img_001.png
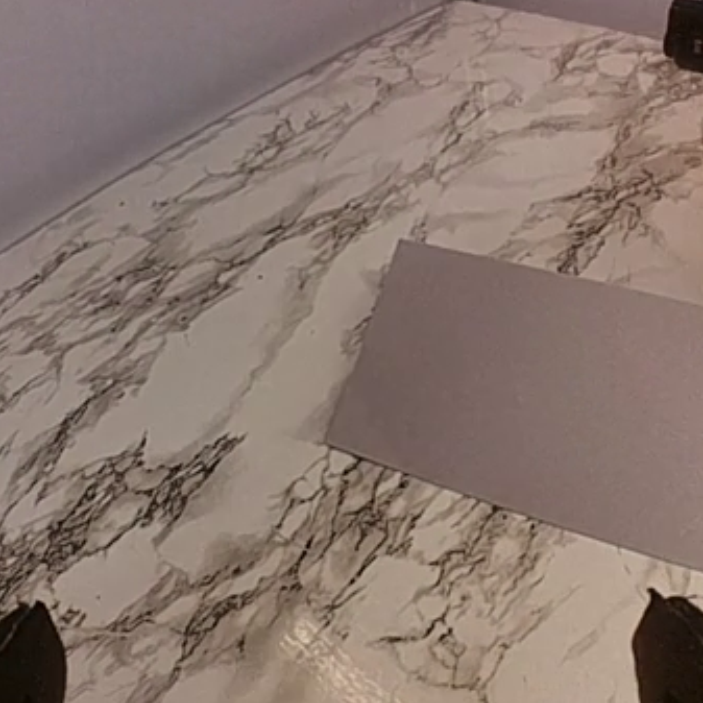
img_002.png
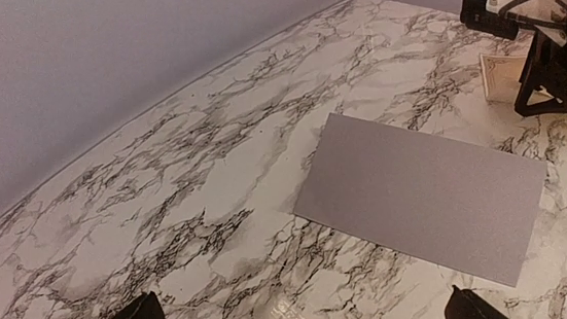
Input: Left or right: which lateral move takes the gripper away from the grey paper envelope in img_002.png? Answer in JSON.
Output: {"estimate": "left"}
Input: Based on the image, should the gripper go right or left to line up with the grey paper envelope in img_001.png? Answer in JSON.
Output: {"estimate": "right"}
